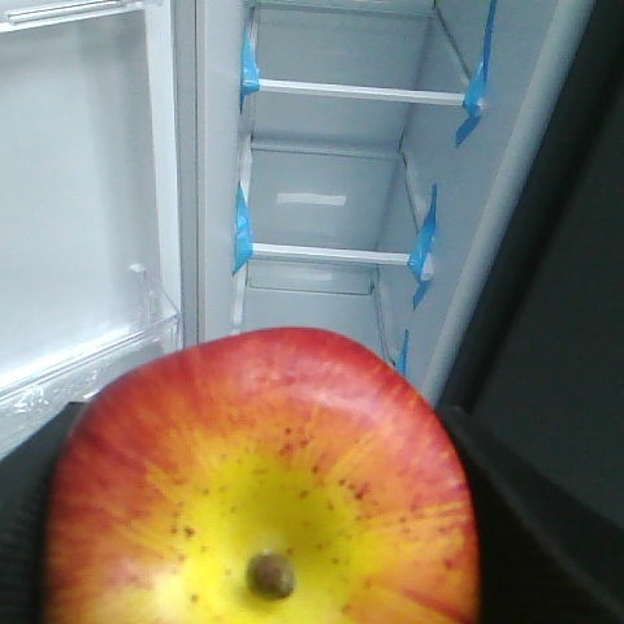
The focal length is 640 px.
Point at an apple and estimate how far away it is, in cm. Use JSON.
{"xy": [261, 475], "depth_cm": 8.7}
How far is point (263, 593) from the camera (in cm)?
8.3
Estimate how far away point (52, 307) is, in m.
0.643
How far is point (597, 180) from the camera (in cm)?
63.9
